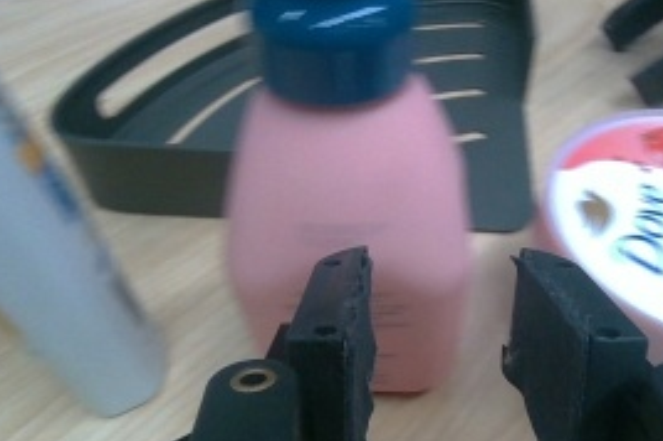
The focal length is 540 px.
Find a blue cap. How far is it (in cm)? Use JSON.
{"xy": [327, 38], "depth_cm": 10.8}
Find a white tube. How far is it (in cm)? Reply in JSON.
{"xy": [3, 214], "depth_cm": 12.5}
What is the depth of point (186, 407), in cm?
19.3
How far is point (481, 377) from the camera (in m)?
0.200
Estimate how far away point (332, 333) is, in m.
0.076
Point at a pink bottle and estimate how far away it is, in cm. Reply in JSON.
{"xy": [347, 214], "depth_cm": 13.0}
